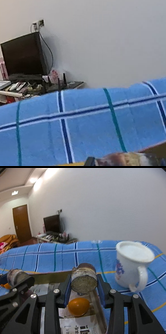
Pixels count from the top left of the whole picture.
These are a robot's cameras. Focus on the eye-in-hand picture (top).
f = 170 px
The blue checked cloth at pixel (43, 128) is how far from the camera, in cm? 25.7 cm
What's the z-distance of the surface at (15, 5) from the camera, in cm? 188.9 cm
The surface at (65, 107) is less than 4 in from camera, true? no
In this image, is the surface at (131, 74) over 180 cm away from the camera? no
